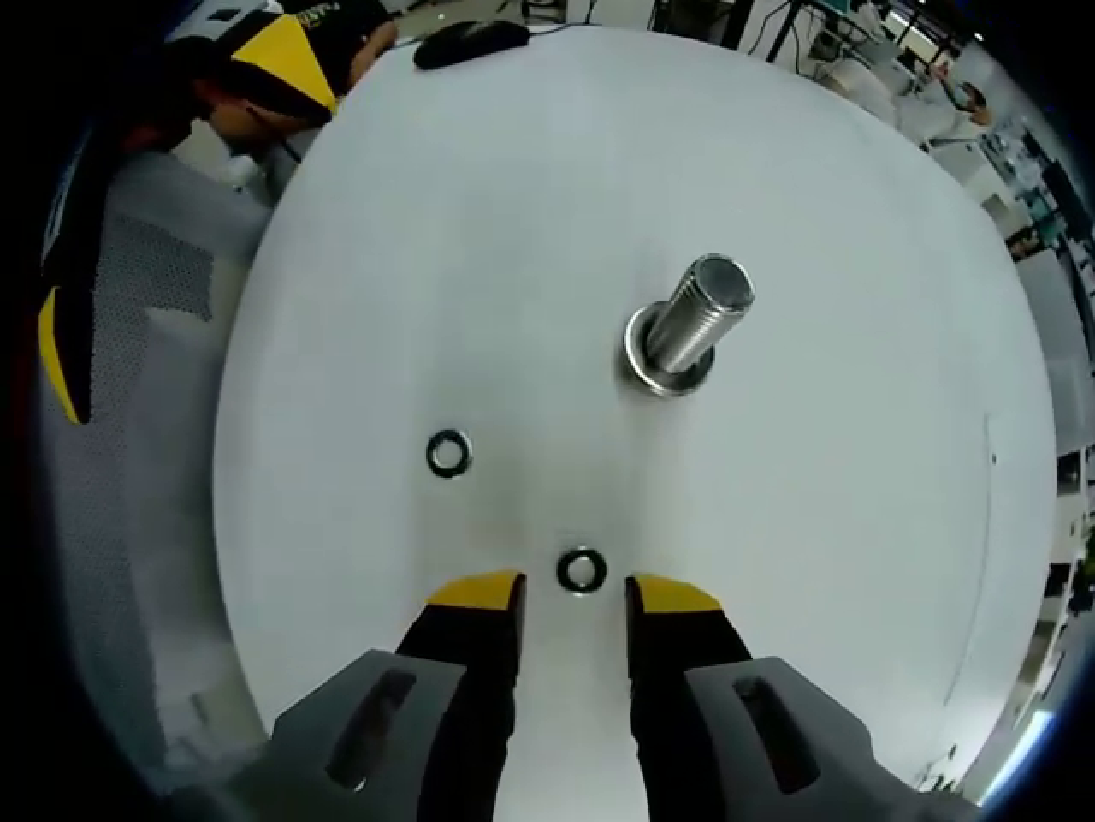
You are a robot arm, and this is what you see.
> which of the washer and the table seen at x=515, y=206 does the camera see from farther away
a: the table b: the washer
a
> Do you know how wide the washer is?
2.0 centimeters
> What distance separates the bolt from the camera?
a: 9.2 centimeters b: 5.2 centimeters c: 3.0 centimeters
a
